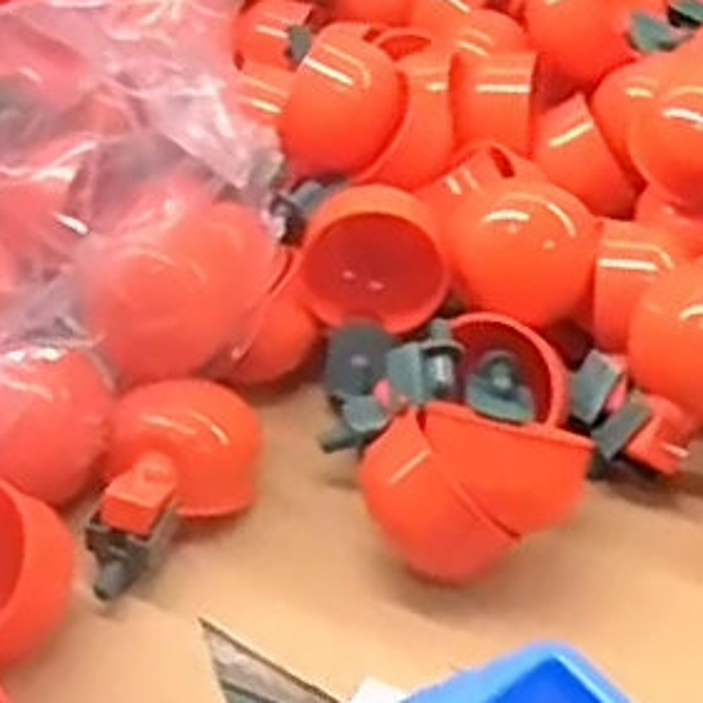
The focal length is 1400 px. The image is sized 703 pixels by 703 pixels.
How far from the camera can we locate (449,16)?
2.500 feet

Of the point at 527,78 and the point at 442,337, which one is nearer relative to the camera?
the point at 442,337

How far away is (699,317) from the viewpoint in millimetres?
556

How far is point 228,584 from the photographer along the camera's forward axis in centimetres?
55.0

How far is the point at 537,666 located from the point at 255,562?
167 millimetres

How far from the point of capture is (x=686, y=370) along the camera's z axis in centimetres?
56.0

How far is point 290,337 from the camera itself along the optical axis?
0.616m

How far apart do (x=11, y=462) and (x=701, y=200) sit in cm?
32.9

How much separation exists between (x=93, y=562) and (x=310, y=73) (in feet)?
0.754

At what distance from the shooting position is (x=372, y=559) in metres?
0.566

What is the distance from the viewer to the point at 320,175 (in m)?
0.632

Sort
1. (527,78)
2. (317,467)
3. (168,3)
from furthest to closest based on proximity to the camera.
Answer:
(527,78), (317,467), (168,3)

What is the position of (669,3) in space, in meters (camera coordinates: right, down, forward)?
(0.196, -0.214, 0.855)

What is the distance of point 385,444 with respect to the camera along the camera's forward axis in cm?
53.8

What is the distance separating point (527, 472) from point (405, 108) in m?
0.190

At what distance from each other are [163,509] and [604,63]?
0.321 m

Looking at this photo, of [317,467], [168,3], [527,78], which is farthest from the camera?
[527,78]

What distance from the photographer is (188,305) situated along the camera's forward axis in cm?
54.3

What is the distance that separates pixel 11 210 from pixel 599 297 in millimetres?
261

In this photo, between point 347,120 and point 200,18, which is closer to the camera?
point 200,18

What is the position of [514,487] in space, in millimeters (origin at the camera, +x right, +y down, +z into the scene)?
(59, 49, 522)

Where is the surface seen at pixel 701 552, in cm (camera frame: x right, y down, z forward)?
(13.6, 7.7, 56.1)

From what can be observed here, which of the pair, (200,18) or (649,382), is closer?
(200,18)
